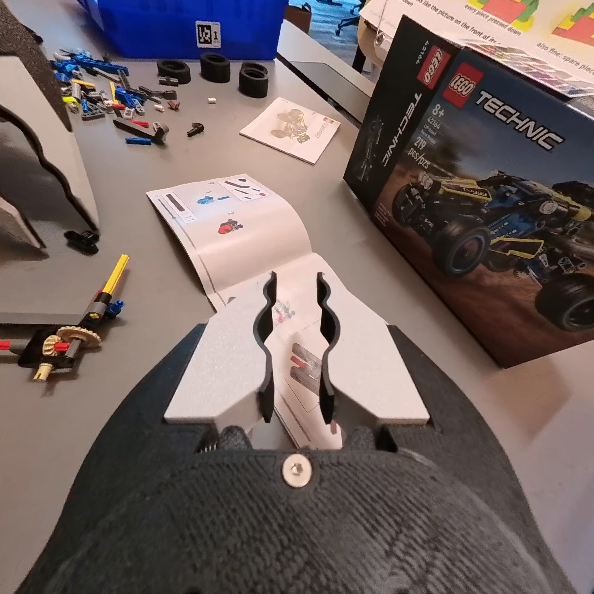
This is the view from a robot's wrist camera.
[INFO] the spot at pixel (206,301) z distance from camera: 18.8 cm
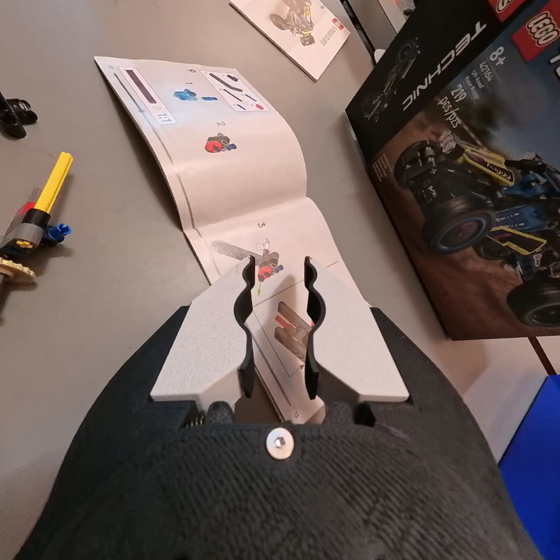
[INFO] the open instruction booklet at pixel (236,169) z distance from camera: 15.1 cm
